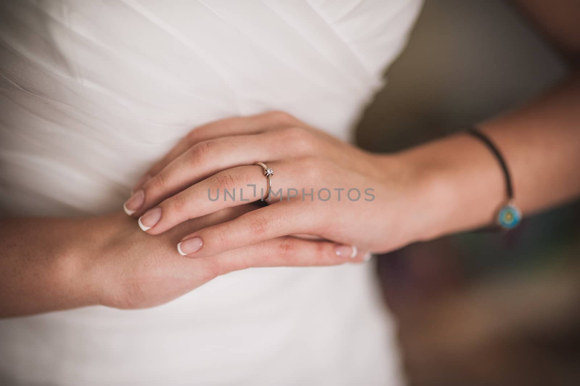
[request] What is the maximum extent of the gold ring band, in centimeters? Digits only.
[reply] 1.7
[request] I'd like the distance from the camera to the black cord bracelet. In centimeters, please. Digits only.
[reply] 24.2
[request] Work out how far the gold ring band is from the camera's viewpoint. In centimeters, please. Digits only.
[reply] 18.2
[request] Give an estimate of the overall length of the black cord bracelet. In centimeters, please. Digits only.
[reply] 6.7
